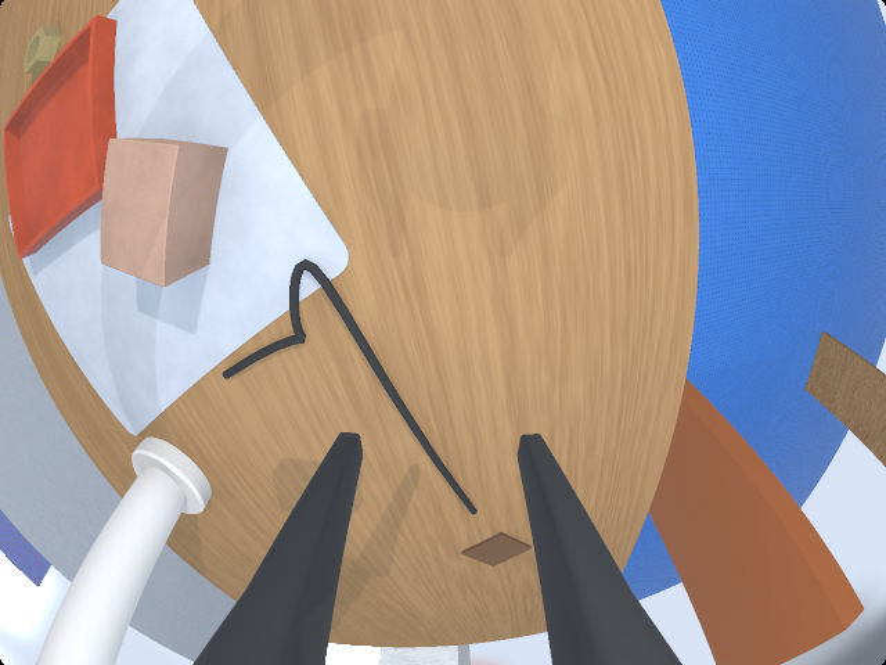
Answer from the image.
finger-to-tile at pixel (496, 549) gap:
26.6 centimetres
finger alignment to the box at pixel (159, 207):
Left: 12.7 centimetres, up: 7.7 centimetres
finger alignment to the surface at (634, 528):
Right: 21.5 centimetres, down: 25.0 centimetres
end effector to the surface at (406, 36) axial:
9.4 centimetres
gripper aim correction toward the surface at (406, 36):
Left: 1.7 centimetres, up: 15.1 centimetres
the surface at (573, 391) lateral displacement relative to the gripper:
Right: 8.6 centimetres
